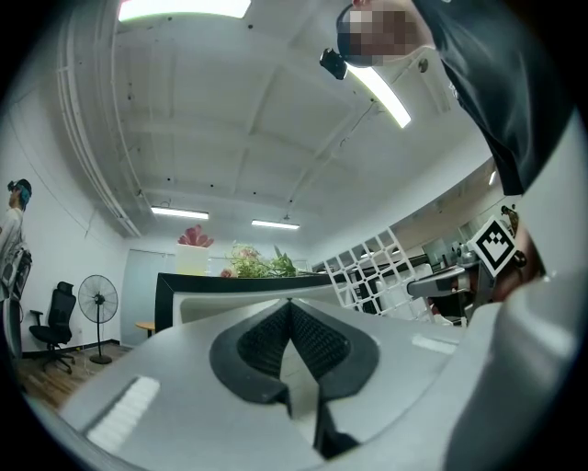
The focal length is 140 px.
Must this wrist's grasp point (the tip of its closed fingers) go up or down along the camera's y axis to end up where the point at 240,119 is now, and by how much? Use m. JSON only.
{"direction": "up", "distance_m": 2.100}

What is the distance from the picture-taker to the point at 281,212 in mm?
4381

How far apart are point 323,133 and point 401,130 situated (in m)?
1.726

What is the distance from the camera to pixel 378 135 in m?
2.319

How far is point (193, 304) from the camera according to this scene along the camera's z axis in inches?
5.83

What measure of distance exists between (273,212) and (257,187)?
3.335 ft

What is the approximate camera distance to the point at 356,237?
3.719 m

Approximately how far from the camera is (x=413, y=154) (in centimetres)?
232.9

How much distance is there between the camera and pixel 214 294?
0.529ft

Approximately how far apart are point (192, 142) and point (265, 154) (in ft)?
5.037

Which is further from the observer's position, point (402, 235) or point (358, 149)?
point (402, 235)

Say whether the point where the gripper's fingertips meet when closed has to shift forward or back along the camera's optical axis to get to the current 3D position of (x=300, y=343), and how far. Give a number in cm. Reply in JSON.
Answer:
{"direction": "back", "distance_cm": 1.8}

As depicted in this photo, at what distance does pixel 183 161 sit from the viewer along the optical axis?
2.342m

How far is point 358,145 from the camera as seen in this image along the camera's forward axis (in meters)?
2.638

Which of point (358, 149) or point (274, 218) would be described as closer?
point (358, 149)

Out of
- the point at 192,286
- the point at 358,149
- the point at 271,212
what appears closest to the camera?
the point at 192,286

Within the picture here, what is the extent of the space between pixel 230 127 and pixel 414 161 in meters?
3.986

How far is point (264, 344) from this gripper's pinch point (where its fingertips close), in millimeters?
48

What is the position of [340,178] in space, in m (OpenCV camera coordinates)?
(1.288, -1.538, 3.554)

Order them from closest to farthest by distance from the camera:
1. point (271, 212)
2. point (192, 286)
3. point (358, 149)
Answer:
point (192, 286)
point (358, 149)
point (271, 212)

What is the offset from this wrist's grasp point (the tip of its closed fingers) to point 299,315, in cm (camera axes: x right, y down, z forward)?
(-0.3, 0.8, -1.5)

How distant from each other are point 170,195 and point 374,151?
203.42 inches

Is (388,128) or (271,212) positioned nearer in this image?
(388,128)

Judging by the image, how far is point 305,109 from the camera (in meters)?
1.990

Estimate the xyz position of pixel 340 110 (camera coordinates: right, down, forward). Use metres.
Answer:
(0.875, -2.301, 2.014)

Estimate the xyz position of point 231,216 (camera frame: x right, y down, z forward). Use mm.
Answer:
(-1957, -541, 4116)

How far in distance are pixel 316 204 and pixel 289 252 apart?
196.7cm
